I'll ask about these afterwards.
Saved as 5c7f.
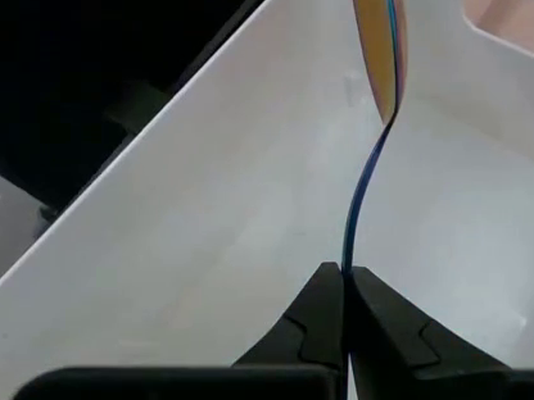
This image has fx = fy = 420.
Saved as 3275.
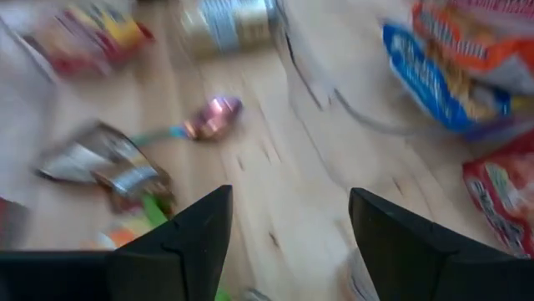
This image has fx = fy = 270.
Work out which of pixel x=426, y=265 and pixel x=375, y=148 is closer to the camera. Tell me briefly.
Pixel x=426, y=265, by the look of it.
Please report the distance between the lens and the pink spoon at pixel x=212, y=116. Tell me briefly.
Its depth is about 266 mm.
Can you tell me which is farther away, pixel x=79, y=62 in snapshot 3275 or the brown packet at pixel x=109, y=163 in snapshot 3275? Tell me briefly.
Pixel x=79, y=62 in snapshot 3275 lies farther out.
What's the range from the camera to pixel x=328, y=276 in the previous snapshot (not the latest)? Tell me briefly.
The depth is 95 mm.
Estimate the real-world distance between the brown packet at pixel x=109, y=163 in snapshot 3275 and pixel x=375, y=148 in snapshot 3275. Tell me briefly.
243 mm
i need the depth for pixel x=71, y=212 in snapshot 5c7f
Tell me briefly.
That's 107 mm.
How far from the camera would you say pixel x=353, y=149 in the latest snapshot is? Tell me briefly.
Around 259 mm.
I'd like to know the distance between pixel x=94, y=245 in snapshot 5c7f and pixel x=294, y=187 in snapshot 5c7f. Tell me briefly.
Just about 89 mm.
